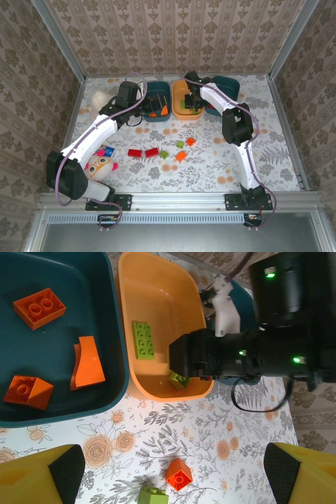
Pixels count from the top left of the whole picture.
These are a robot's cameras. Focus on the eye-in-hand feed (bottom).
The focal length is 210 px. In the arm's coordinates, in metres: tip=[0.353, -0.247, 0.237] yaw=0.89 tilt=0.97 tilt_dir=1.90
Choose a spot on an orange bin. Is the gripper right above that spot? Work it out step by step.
Orange bin: pixel (157, 283)
Going straight down, the gripper lands at: (69, 449)
Error right in the image: about 0.114 m
Error up in the image: about 0.304 m
Image right, in the arm's axes = (cos(yaw), sin(yaw)) = (cos(0.89), sin(0.89)) = (0.629, 0.777)
Image up, in the arm's axes = (-sin(yaw), cos(yaw)) = (-0.777, 0.629)
Move = error right * image right + error up * image up = 0.114 * (0.629, 0.777) + 0.304 * (-0.777, 0.629) = (-0.165, 0.280) m
Goal = tip + move = (0.353, -0.247) + (-0.165, 0.280) = (0.188, 0.033) m
Length of the move = sqrt((-0.165)^2 + 0.280^2) = 0.325 m
Lined up (within 0.02 m)? 0.325 >= 0.02, so no
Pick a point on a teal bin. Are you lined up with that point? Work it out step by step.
Teal bin: pixel (52, 341)
Going straight down, the gripper lands at: (69, 449)
Error right in the image: about -0.040 m
Error up in the image: about 0.139 m
Image right, in the arm's axes = (cos(yaw), sin(yaw)) = (cos(0.89), sin(0.89)) = (0.629, 0.777)
Image up, in the arm's axes = (-sin(yaw), cos(yaw)) = (-0.777, 0.629)
Move = error right * image right + error up * image up = -0.040 * (0.629, 0.777) + 0.139 * (-0.777, 0.629) = (-0.133, 0.056) m
Goal = tip + move = (0.353, -0.247) + (-0.133, 0.056) = (0.220, -0.191) m
Length of the move = sqrt((-0.133)^2 + 0.056^2) = 0.144 m
Lined up (within 0.02 m)? 0.144 >= 0.02, so no
